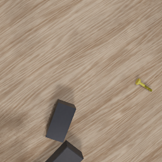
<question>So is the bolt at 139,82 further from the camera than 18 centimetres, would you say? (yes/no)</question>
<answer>yes</answer>
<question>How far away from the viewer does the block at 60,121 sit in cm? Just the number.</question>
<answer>32.8</answer>
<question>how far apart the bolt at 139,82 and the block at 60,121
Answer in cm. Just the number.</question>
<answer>15.9</answer>
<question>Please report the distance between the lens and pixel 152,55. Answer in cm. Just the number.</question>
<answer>37.5</answer>
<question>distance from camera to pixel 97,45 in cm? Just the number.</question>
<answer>35.8</answer>
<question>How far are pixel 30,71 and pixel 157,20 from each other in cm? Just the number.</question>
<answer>26.3</answer>
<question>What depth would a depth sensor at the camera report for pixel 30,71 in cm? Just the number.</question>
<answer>34.6</answer>
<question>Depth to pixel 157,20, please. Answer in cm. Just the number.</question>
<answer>37.0</answer>
